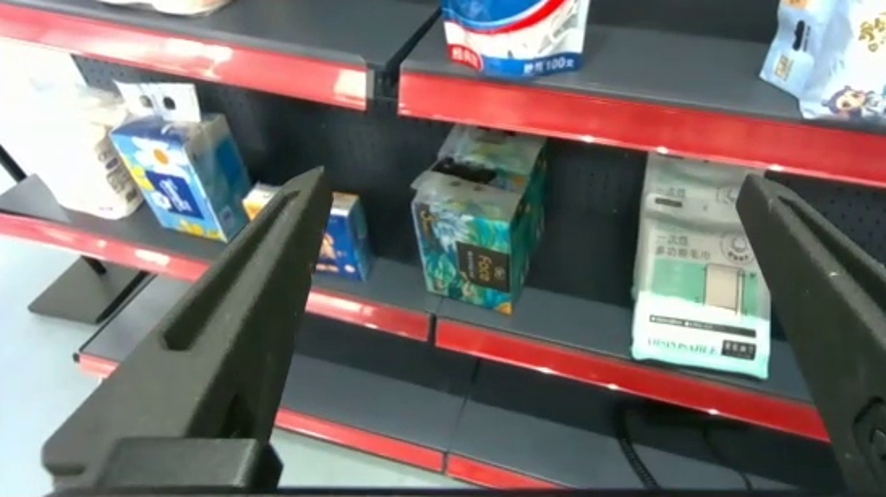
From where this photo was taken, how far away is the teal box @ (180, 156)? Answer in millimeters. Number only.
725
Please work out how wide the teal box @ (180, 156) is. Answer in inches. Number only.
6
